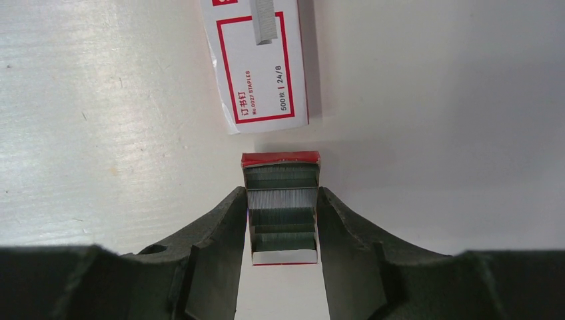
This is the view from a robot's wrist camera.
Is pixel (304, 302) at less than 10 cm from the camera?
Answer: No.
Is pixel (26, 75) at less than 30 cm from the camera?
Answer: Yes.
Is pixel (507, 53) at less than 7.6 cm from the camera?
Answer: No.
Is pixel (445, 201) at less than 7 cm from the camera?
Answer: No.
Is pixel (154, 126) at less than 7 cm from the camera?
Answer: No.
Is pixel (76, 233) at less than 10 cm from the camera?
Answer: No.
